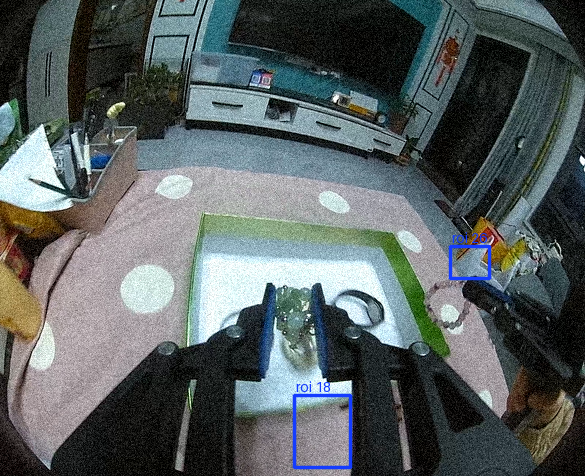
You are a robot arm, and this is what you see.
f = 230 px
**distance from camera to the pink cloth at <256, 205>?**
1.3 ft.

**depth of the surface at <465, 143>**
6.4 ft.

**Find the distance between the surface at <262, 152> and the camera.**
5.0 ft.

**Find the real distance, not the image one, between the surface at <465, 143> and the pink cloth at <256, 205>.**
9.4 ft.

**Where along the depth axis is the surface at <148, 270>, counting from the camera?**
0.8 ft.

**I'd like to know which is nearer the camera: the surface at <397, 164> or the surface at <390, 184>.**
The surface at <390, 184>.

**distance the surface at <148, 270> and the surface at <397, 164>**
8.7 ft.

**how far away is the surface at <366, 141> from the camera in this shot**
6.2 ft.

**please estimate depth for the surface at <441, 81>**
5.6 ft.

